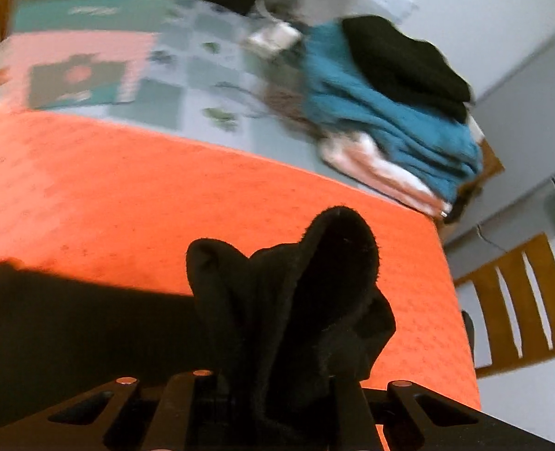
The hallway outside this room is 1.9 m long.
Estimate, in the real 3D scene, the distance from point (524,116) to the orange mat @ (129,194). [cm] Return JSON. -> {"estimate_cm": 143.2}
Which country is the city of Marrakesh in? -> Morocco
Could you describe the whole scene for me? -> A gripper is holding up a piece of black cloth over a bright orange surface, with more black material lying to the left. Behind it are a stack of folded fabrics in black, blue and pale pink, and a pale checked area with a blurry pink and green item. A slatted wooden piece of furniture stands at the right.
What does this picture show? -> It shows a gripper grasping black cloth above an orange surface, with a pile of folded fabrics in the background.
Is it point (80,346) or point (169,415) that's closer to the camera? Return JSON. -> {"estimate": "point (169,415)"}
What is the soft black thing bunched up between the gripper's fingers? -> A piece of black cloth
How much distance separates the camera from the point @ (331,192) (cm)? Return JSON. -> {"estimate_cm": 50.4}
Estimate how far from the lens the orange mat @ (129,194) is. [cm] Return JSON. -> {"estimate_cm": 32.6}
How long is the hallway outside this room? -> The hallway is 1.9 m long.
